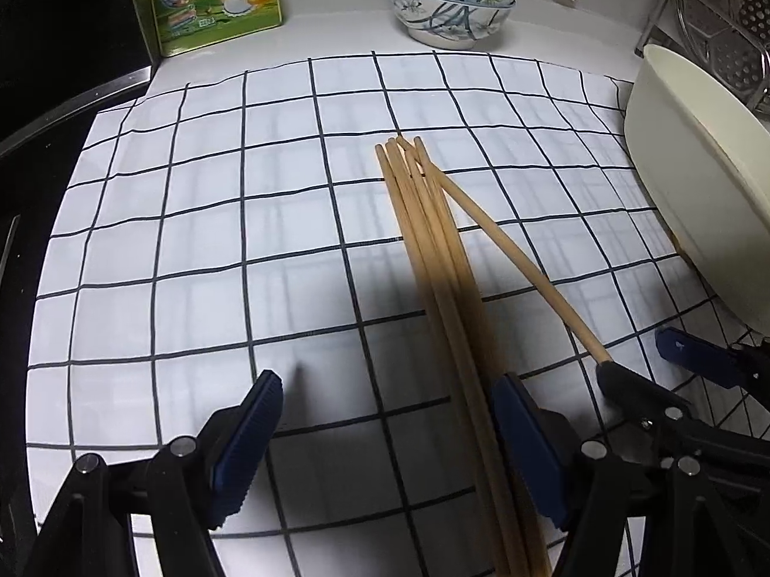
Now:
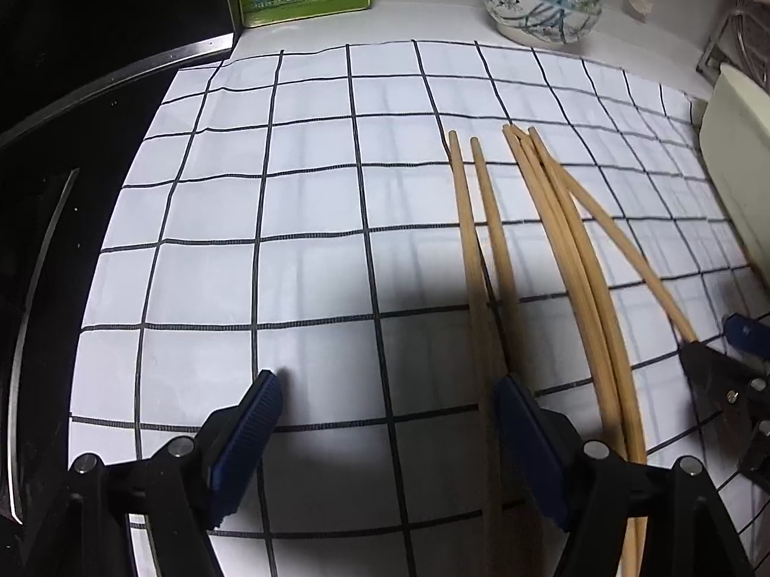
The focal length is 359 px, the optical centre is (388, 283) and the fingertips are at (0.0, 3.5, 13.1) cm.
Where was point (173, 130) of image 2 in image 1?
[90, 177]
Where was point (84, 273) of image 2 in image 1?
[25, 318]
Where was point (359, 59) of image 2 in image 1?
[255, 86]
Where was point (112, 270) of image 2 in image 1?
[45, 314]
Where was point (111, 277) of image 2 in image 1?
[47, 320]
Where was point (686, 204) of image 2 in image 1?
[600, 196]
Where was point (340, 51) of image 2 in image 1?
[238, 80]
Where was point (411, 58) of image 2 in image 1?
[304, 78]
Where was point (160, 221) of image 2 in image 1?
[79, 268]
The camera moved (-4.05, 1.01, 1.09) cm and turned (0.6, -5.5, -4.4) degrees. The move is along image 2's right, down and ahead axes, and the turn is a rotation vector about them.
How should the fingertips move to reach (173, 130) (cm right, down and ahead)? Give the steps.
Match in image 1: (90, 177)
Lens distortion: too large to triangulate
Estimated depth ~ 16.9 cm
Right of the camera ~ -12.6 cm
Down from the camera ~ -9.0 cm
Offset = (right, down, depth) - fingertips = (-12.6, -9.0, 16.9) - (0.0, 3.5, 13.1) = (-12.6, -12.5, 3.8) cm
Between the fingers? no
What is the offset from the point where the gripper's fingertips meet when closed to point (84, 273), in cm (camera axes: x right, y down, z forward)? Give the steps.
Match in image 1: (25, 318)
Lens distortion: too large to triangulate
Estimated depth ~ 13.9 cm
Right of the camera ~ -16.1 cm
Down from the camera ~ -0.5 cm
Offset = (right, down, depth) - fingertips = (-16.1, -0.5, 13.9) - (0.0, 3.5, 13.1) = (-16.1, -4.0, 0.8) cm
Between the fingers? no
